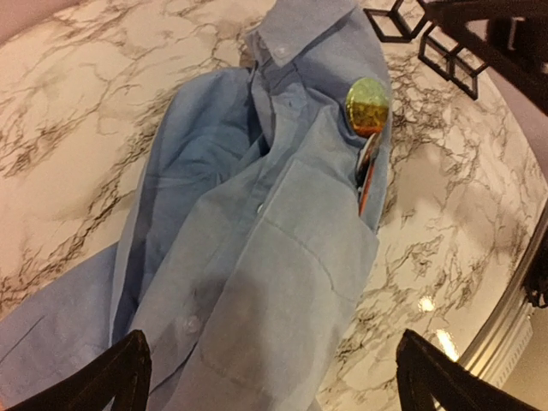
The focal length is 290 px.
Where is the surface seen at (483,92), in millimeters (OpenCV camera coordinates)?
(415, -214, 440)

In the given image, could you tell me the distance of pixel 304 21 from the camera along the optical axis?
0.608 feet

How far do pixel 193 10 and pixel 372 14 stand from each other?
28.8 cm

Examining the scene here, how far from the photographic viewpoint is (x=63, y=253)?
0.739 feet

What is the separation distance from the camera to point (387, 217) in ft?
1.03

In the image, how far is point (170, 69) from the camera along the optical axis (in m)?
0.29

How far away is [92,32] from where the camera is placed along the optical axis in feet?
0.92

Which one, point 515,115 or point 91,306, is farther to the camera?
point 515,115

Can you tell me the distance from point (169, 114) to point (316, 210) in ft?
0.52

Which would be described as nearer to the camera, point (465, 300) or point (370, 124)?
point (370, 124)

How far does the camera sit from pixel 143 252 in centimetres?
22.9

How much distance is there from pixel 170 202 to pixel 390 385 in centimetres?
30.9

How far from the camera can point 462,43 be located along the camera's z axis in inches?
4.46

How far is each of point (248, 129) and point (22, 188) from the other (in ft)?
0.82

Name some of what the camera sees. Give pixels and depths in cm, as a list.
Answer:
- brooch (367, 104): 19.0 cm

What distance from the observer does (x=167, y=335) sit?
171mm

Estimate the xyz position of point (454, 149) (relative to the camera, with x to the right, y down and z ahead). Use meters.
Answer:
(0.272, -0.077, 0.372)
